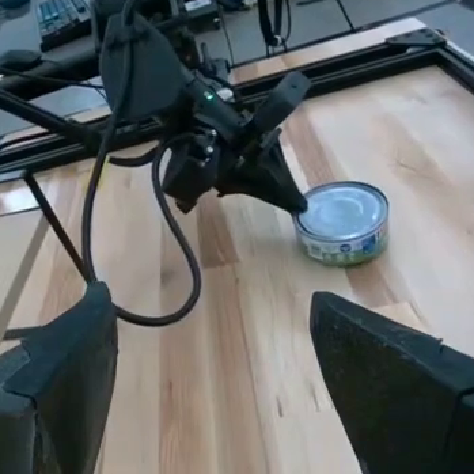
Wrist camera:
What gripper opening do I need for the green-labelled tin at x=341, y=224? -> around 3.1 inches
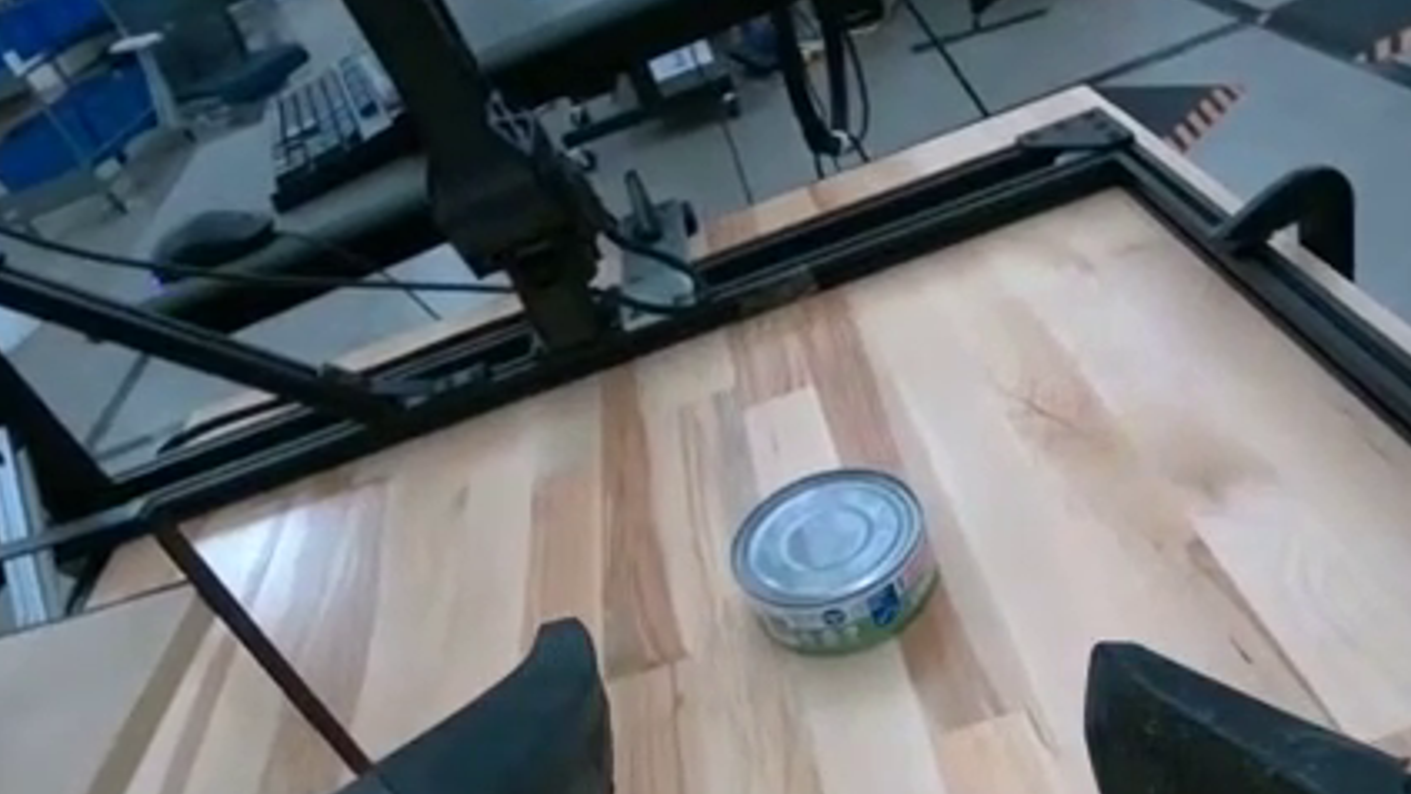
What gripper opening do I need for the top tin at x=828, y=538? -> around 3.3 inches
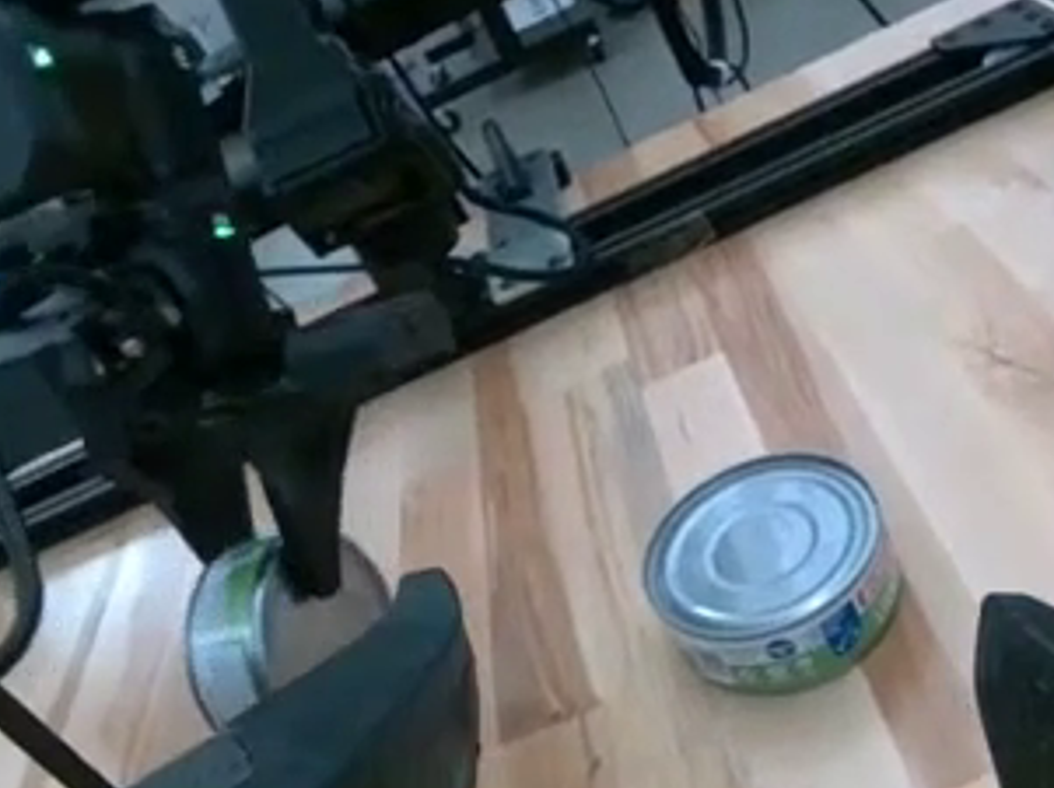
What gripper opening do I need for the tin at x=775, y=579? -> around 3.1 inches
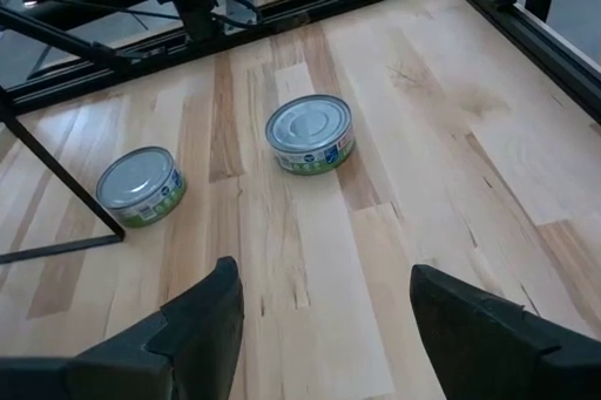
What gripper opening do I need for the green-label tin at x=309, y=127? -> around 3.1 inches
